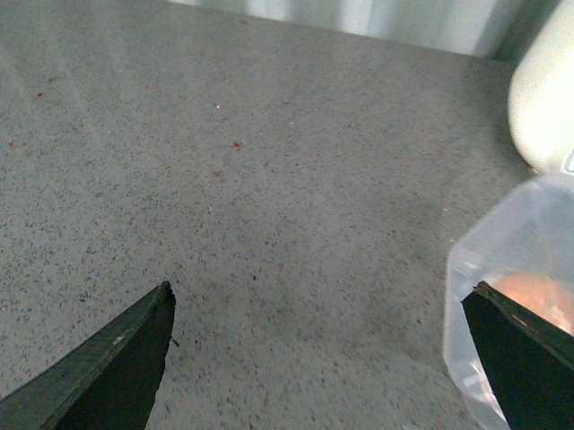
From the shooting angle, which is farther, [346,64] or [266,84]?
[346,64]

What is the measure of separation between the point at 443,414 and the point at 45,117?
1.605 feet

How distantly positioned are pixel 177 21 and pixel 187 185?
1.251 feet

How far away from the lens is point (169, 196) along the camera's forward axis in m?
0.34

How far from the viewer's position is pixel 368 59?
517mm

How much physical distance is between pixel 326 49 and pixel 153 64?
249mm

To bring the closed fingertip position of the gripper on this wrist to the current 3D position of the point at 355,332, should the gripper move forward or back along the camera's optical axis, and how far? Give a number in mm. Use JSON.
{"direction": "forward", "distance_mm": 158}

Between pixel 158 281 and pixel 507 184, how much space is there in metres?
0.34

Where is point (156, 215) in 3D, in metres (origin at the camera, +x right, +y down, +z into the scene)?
(-0.118, -0.004, 0.325)

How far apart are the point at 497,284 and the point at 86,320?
28.6 cm

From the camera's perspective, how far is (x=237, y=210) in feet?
1.08

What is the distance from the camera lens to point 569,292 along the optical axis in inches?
8.52

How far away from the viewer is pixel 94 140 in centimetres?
38.9

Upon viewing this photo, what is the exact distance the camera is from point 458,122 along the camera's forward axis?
422 millimetres

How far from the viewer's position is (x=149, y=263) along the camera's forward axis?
0.960 feet

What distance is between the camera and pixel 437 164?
375 mm

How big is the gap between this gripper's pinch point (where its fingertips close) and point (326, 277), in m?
0.19

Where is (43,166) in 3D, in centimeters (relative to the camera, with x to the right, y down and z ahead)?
(-24.8, -5.5, 36.2)

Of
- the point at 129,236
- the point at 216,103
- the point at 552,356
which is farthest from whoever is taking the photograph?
the point at 216,103

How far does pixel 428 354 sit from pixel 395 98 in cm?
32.2

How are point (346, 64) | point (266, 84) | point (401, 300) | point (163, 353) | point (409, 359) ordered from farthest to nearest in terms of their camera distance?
point (346, 64) → point (266, 84) → point (401, 300) → point (409, 359) → point (163, 353)

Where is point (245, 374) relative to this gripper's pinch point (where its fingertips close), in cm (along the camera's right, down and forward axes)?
(-3.7, 8.3, 13.8)

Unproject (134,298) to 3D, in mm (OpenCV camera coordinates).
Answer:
(-116, 60, 273)

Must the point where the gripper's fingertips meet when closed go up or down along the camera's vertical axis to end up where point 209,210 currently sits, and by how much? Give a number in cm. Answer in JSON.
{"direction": "up", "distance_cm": 3.0}

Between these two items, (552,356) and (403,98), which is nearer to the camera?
(552,356)

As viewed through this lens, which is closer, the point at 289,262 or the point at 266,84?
the point at 289,262

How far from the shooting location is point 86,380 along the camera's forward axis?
0.06m
